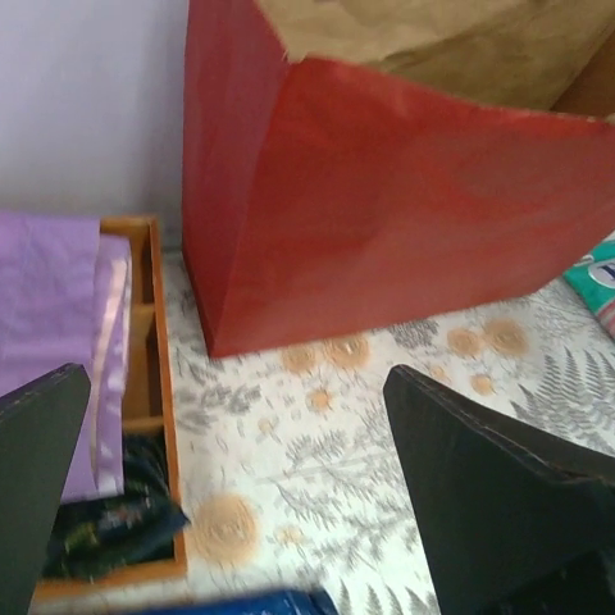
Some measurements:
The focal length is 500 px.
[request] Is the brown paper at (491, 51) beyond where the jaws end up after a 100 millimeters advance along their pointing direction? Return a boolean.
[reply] True
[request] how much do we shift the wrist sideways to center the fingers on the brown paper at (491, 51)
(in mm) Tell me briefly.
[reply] 172 millimeters to the right or so.
